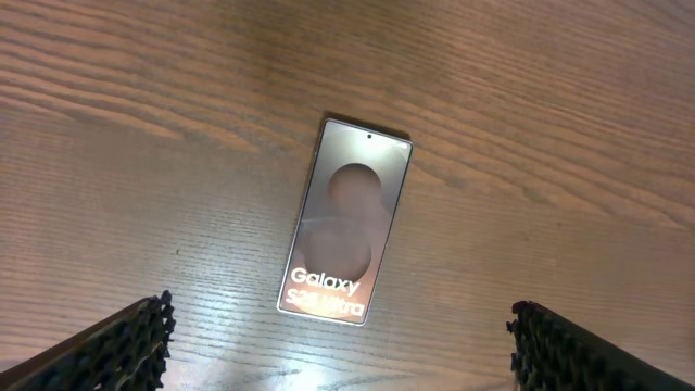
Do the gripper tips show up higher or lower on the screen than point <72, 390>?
higher

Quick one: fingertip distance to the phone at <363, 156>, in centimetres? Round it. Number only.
21

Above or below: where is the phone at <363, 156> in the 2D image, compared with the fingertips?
above

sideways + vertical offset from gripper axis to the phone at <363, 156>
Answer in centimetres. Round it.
1 to the right; 3 down

